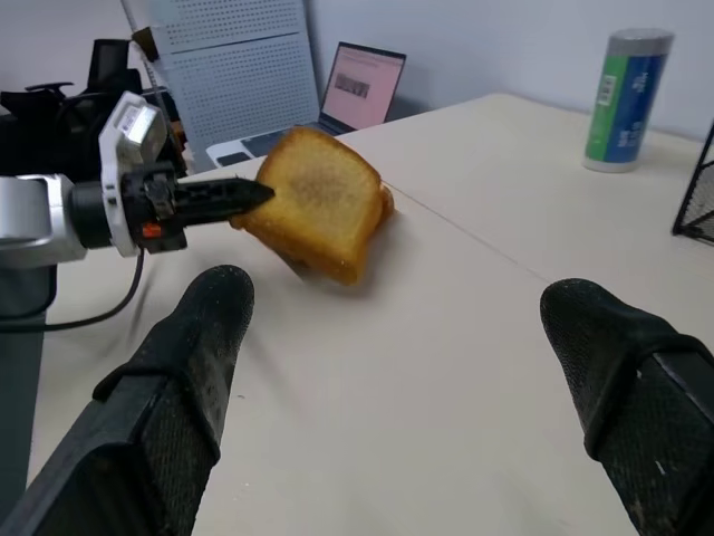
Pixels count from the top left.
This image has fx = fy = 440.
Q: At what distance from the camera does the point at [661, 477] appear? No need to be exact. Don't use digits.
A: six centimetres
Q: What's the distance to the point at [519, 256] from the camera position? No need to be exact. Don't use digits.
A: forty-one centimetres
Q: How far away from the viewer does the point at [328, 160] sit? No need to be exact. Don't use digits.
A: forty-one centimetres
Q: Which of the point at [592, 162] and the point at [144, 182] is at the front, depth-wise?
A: the point at [144, 182]
